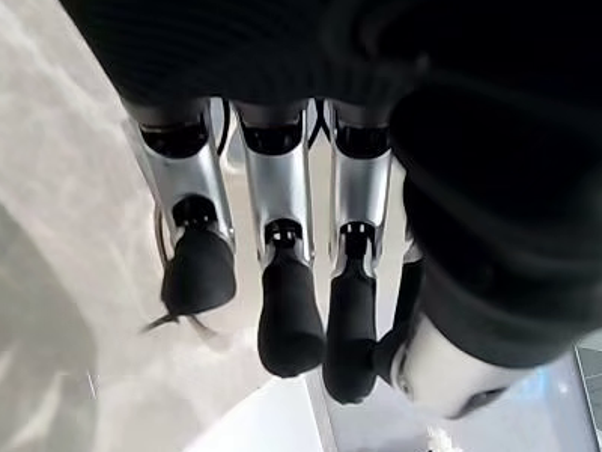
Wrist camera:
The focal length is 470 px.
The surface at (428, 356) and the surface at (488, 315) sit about 25 mm from each other.
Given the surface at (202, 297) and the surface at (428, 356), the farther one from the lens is the surface at (202, 297).
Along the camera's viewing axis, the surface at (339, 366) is 132 mm out.
